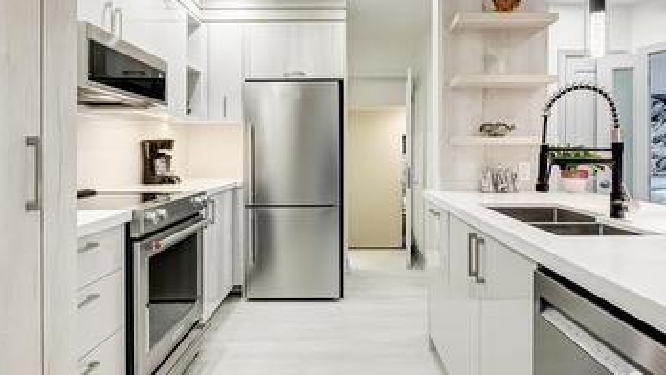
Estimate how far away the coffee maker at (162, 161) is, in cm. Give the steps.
Edge pixels: (159, 138), (159, 184)
Actual size ≈ 33.0 cm
Apparent size = 184 - 138 = 46 px
Focal length ≈ 460 px
Distance from the camera = focal length × actual size / apparent size = 460 × 33.0 / 46 = 330.0 cm
